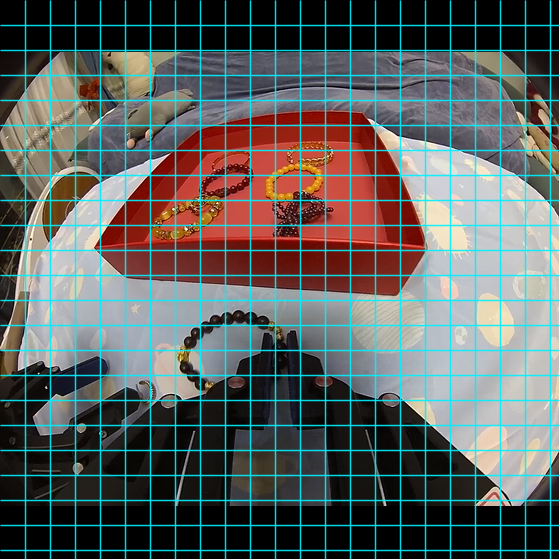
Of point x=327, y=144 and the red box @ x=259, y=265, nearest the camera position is the red box @ x=259, y=265.
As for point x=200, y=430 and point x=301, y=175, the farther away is point x=301, y=175.
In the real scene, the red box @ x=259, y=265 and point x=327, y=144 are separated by 23 centimetres, point to point.
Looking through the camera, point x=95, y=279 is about 19 centimetres away.
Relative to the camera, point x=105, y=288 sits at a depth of 18 centimetres.
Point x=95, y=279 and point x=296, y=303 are 24 centimetres apart.
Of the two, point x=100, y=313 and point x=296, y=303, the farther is point x=100, y=313.
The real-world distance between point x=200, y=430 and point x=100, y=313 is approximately 19 centimetres.
